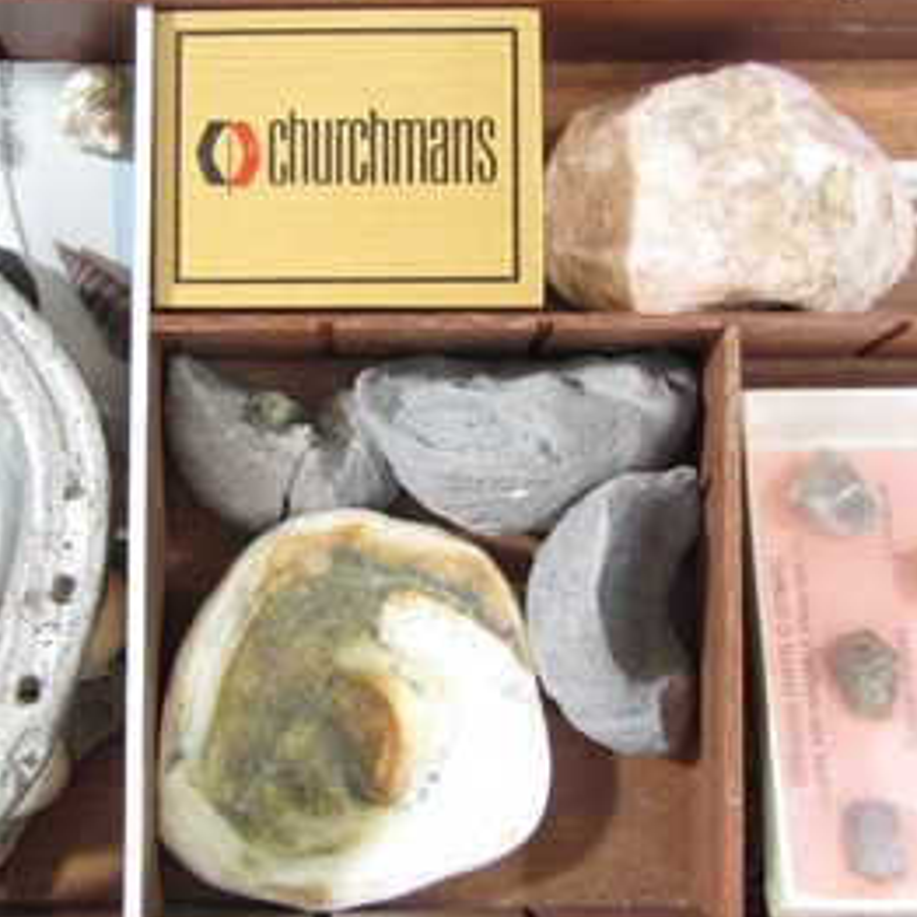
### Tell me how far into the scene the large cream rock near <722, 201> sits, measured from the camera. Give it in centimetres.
about 52.4 centimetres

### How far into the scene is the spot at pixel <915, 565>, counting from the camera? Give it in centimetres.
about 53.6 centimetres

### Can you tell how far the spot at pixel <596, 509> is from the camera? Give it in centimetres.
about 52.2 centimetres

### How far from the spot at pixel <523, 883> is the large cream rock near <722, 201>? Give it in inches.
about 5.7 inches

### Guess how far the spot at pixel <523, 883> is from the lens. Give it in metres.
about 0.544 metres

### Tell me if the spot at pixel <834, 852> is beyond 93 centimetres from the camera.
no

